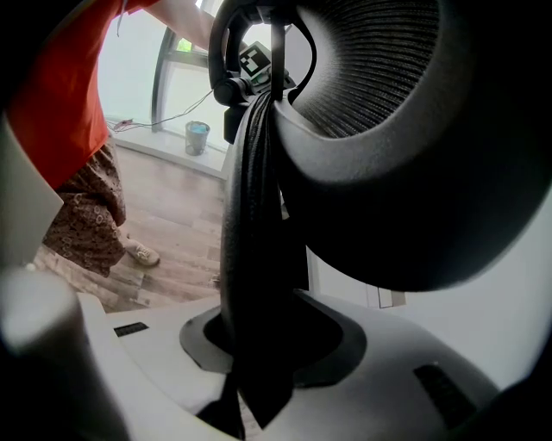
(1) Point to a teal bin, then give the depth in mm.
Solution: 197,135, 963 millimeters
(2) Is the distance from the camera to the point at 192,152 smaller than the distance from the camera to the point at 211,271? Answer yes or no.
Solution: no
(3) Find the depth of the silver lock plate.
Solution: no silver lock plate visible
